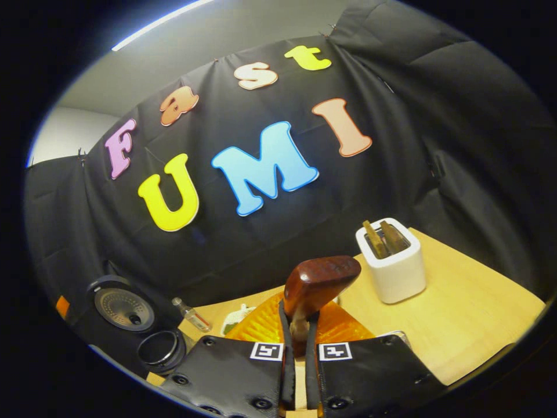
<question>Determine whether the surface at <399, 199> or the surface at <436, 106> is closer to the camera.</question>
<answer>The surface at <436, 106></answer>
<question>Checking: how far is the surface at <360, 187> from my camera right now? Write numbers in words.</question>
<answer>Twenty-eight inches</answer>
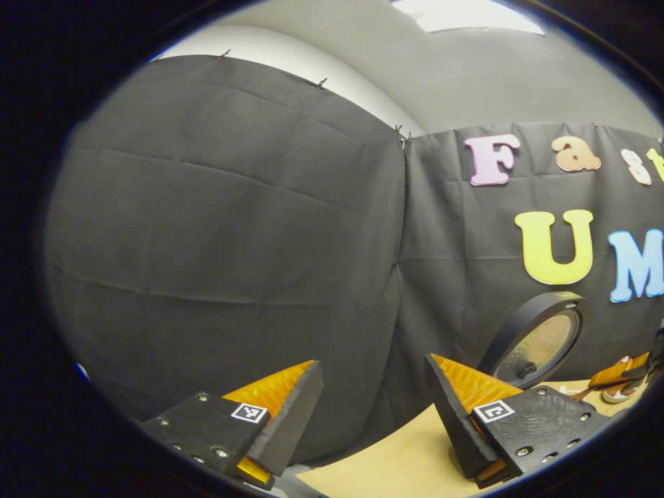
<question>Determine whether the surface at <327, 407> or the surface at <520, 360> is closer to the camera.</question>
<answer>The surface at <520, 360></answer>
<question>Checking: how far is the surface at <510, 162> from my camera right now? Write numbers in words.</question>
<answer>Twenty-eight inches</answer>
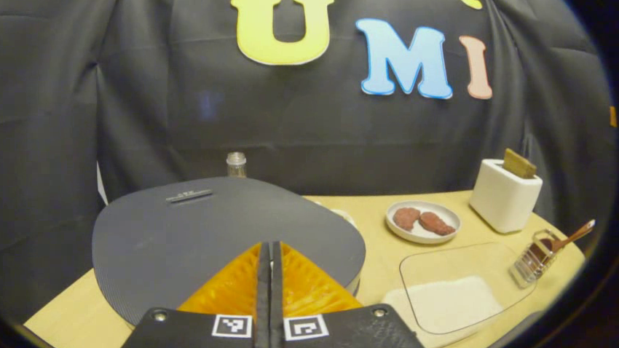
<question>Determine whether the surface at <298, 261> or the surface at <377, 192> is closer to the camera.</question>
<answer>The surface at <298, 261></answer>
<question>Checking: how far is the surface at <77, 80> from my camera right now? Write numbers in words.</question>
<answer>Seventeen inches</answer>
